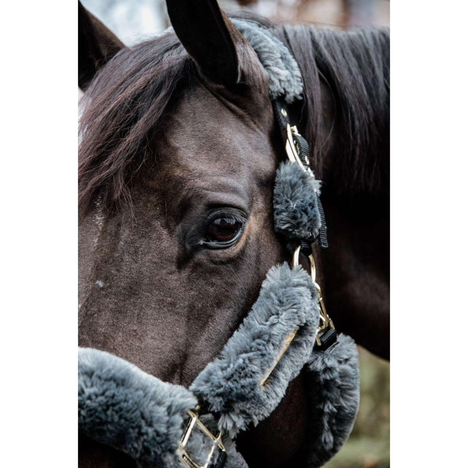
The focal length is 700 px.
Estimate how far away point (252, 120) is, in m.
0.764
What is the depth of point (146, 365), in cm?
67.7
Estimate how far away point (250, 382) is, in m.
0.686
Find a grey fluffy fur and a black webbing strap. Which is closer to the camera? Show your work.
Grey fluffy fur: at (261, 351), depth ≈ 69.2 cm
Black webbing strap: at (302, 155), depth ≈ 76.9 cm
Depths: 69.2 < 76.9
Closer to the camera: grey fluffy fur
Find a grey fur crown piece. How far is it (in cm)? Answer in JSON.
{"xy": [273, 61], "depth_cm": 78.9}
